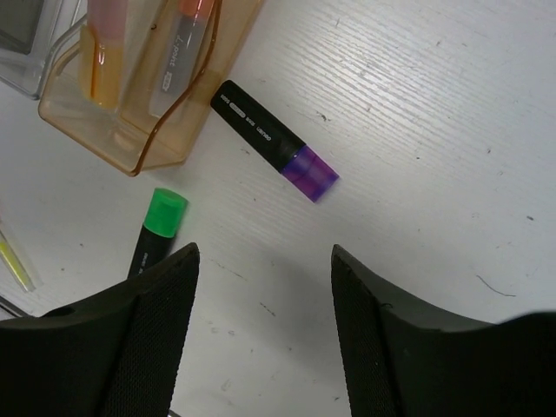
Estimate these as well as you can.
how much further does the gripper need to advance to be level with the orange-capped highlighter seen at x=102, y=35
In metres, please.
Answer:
0.102m
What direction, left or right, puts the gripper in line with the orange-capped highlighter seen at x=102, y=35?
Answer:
left
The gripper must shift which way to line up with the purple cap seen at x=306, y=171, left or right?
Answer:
right
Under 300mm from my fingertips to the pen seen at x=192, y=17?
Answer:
yes
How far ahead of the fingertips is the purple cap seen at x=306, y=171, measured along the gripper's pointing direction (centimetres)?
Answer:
8.7cm
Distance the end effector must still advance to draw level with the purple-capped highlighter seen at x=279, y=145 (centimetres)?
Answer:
10.2cm
